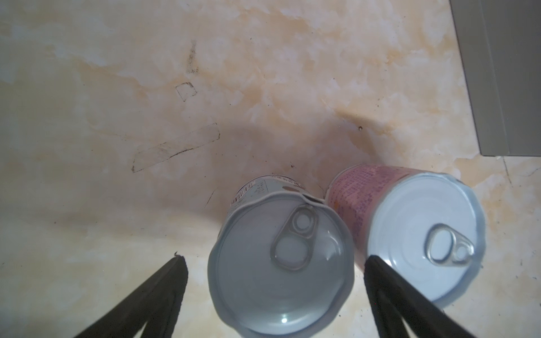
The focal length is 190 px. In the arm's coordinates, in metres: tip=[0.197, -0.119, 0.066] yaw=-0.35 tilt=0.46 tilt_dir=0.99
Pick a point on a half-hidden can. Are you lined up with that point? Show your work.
Half-hidden can: at (280, 268)
Where the gripper would land: (271, 269)
Gap right in the picture ≈ 0.004 m
Gap up in the picture ≈ -0.001 m
Picture right, in the arm's axes = (cos(yaw), sin(yaw)) = (cos(-0.35), sin(-0.35)) = (0.939, -0.343)
Picture up, in the arm's axes = (-sin(yaw), cos(yaw)) = (0.343, 0.939)
Move = gap right * picture right + gap up * picture up = 0.004 * (0.939, -0.343) + (-0.001) * (0.343, 0.939) = (0.003, -0.002) m
Goal = tip + move = (0.197, -0.119) + (0.003, -0.002) = (0.200, -0.121) m
Length of the move = sqrt(0.003^2 + (-0.002)^2) = 0.004 m
Lined up (within 0.02 m)? 0.004 < 0.02, so yes
